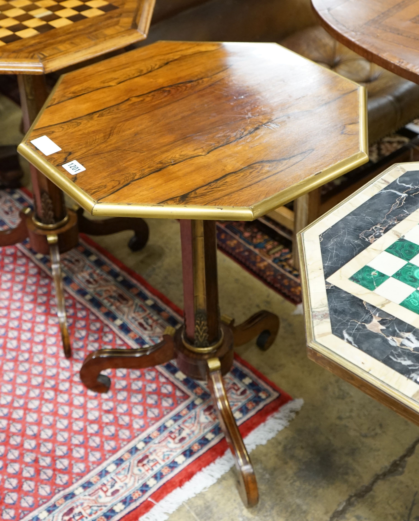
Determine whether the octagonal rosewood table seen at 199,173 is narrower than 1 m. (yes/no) Yes
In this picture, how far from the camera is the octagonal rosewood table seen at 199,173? Roughly 1.50 m from the viewpoint.
